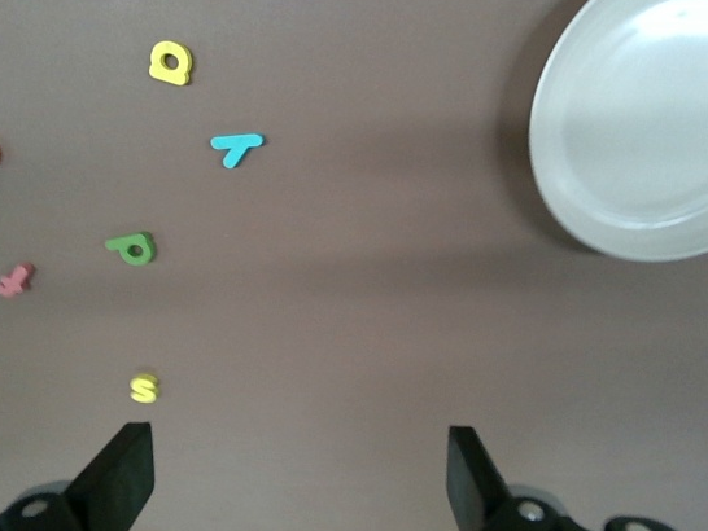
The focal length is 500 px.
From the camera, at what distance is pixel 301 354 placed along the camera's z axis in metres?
0.418

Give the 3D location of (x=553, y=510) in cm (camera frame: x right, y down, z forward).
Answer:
(4.2, 5.2, 10.8)

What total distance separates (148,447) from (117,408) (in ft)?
1.114

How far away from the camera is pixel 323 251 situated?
1.250ft

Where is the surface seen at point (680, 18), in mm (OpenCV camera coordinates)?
(202, -153, 311)

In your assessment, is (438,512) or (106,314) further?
(438,512)

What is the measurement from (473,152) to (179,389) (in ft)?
1.022

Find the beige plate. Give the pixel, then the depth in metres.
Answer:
[652,112], 0.335 metres

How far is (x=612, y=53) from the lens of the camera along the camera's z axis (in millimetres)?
319

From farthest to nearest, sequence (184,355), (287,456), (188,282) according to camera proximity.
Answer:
(287,456), (184,355), (188,282)

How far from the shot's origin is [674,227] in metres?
0.362

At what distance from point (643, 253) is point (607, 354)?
0.100 metres

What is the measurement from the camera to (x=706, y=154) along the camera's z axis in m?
0.348

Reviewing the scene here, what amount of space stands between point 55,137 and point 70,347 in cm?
17.8

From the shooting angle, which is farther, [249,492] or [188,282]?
[249,492]

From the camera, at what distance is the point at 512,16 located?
315 millimetres

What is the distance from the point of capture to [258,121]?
1.119ft

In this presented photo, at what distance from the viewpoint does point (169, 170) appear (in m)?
0.354
